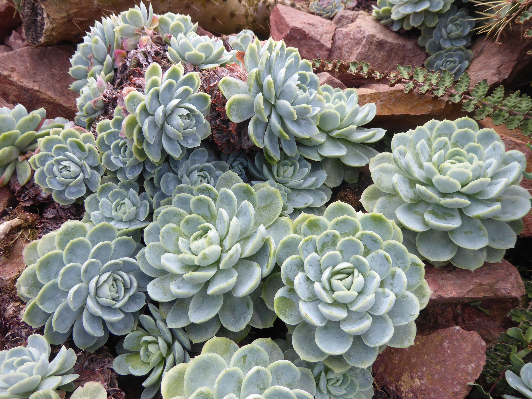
What distance separates the succulent rosette at column 211, row 254 from the camera?
=> 30.0cm
Depth of the red sandstone rock at column 474, row 282 from the viewer?
=> 36.4cm
Looking at this photo, what's the depth of pixel column 464, row 266?
=> 35.4cm
depth of pixel column 83, row 247
=> 32.9cm
Compared with pixel column 255, row 164, is pixel column 245, row 225 farther from the camera? (yes/no)
=> no
